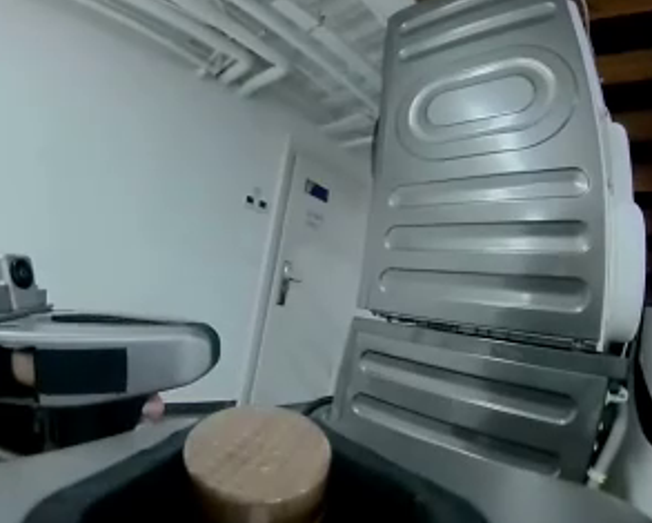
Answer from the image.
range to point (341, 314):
2.88 meters
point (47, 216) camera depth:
1.30 meters
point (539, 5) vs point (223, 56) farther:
point (223, 56)
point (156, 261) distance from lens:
1.74 meters
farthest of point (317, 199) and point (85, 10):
point (317, 199)
